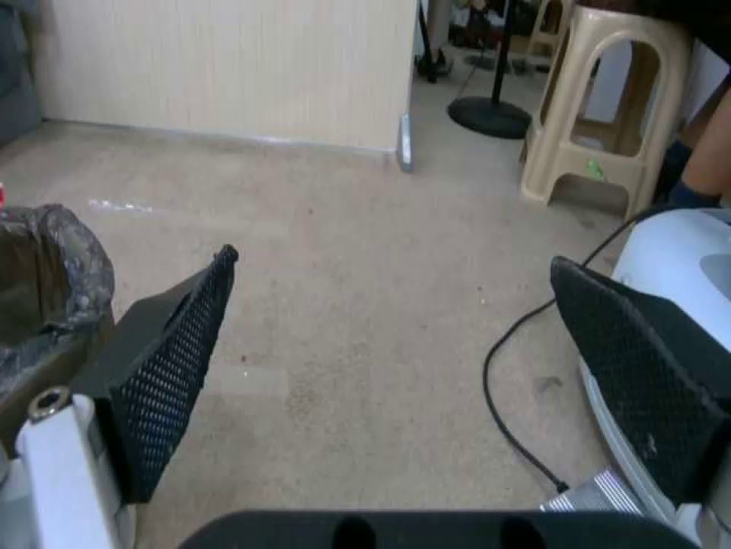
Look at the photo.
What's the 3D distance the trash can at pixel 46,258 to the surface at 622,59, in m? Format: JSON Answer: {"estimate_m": 1.786}
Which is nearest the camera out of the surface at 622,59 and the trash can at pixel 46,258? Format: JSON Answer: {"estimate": "trash can at pixel 46,258"}
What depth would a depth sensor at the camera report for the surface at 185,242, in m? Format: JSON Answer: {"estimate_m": 0.845}
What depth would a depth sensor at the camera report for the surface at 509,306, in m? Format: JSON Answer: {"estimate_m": 0.800}
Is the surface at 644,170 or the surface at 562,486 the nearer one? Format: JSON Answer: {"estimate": "surface at 562,486"}
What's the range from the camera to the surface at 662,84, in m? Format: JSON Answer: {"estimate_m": 0.948}
